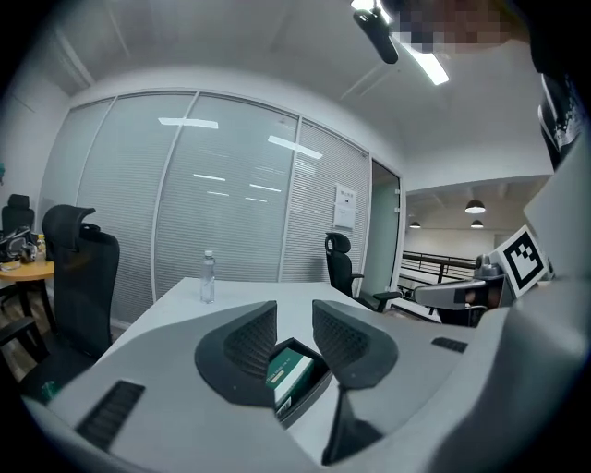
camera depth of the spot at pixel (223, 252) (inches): 41.3
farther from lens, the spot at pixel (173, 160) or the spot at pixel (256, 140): spot at pixel (256, 140)
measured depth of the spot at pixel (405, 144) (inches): 80.6
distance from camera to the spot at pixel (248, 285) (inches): 32.6
